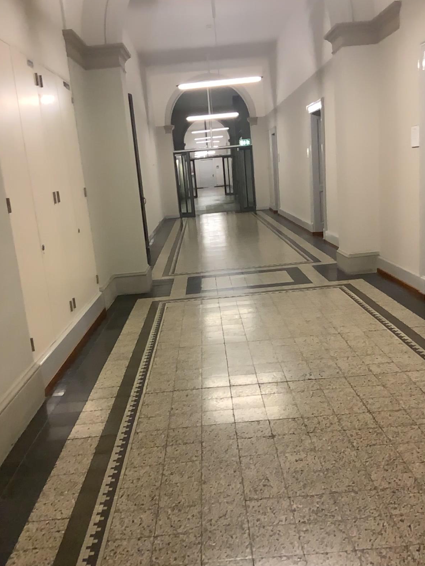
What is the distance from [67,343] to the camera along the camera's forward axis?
16.1ft

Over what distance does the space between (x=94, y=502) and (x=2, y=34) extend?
3.27m

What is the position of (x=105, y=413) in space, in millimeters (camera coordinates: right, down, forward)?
(-694, 845, 3672)

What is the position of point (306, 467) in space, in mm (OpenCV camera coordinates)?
(468, 916, 2823)

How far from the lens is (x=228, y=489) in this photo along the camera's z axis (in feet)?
8.83

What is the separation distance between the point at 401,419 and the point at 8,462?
2224 millimetres

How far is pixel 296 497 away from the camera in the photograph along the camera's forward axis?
2581 millimetres

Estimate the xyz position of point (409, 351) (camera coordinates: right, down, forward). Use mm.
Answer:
(1484, 521, 4317)

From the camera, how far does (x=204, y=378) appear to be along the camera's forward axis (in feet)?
13.6

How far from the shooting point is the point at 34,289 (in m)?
4.22

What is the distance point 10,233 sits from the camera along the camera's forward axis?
146 inches

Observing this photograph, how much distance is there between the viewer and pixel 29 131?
4587 millimetres

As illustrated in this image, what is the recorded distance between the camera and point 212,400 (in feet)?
12.3

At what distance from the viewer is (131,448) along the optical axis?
317cm

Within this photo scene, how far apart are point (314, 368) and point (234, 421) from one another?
3.31ft

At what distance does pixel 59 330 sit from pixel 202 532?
291 cm
